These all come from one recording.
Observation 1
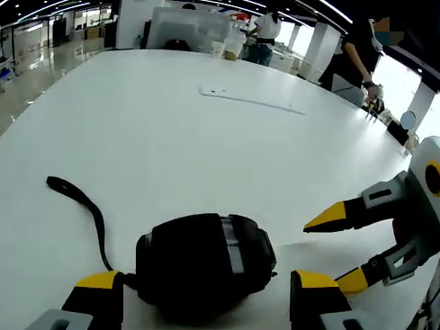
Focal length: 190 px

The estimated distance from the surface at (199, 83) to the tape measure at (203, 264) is 48.9 cm.
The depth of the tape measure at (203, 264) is 7.3 cm.
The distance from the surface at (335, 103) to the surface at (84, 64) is 117.6 cm.
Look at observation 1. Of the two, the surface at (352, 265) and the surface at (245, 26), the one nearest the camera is the surface at (352, 265).
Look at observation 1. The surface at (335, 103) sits 83.7 cm from the camera.
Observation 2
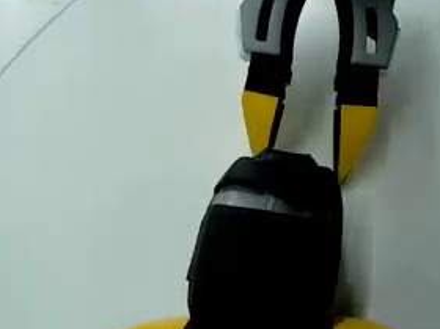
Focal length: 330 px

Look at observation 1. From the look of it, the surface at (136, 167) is 21.9 cm from the camera.
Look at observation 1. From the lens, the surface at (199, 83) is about 48.0 cm away.
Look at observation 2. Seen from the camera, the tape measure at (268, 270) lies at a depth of 8.9 cm.
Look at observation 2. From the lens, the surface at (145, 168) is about 22.1 cm away.
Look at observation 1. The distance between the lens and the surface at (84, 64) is 53.9 cm.
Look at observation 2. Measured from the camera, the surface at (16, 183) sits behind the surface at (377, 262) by 7.6 cm.
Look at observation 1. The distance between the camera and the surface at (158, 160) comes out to 23.6 cm.
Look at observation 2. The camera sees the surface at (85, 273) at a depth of 18.3 cm.
